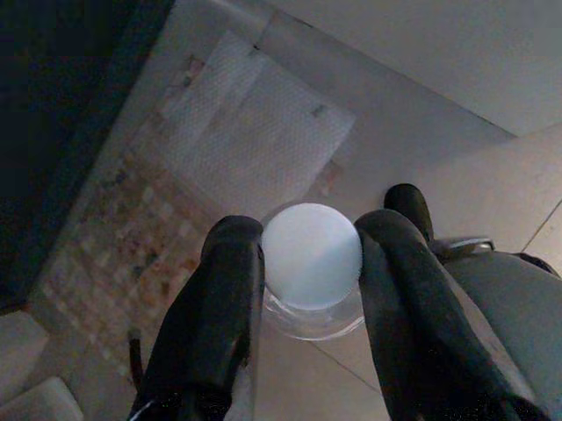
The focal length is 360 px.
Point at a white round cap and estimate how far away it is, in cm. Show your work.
Position in the image: (311, 245)
Edge pixels: (311, 203), (311, 309)
Span in pixels = 309 − 203 = 106 px
Real span ≈ 2.8 cm
Depth = focal length × real span / span in pixels = 360 × 2.8 / 106 = 9.5 cm
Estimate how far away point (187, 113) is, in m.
0.674
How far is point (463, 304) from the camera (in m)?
0.062
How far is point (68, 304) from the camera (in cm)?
77.8
